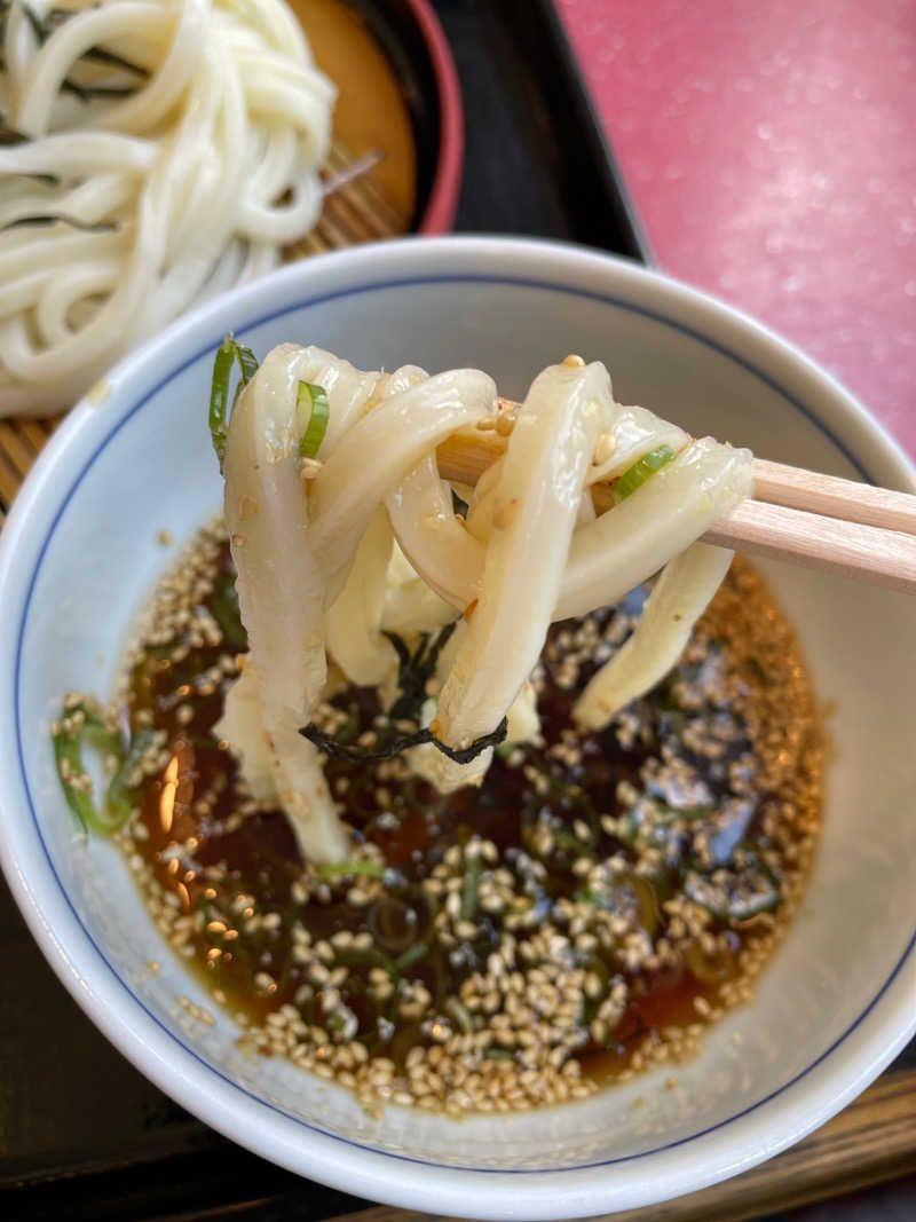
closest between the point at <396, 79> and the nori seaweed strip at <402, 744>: The nori seaweed strip at <402, 744>
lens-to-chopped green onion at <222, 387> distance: 5.8 inches
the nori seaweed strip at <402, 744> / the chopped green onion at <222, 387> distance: 1.9 inches
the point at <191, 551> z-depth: 8.4 inches
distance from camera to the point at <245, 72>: 9.4 inches
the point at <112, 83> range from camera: 9.4 inches
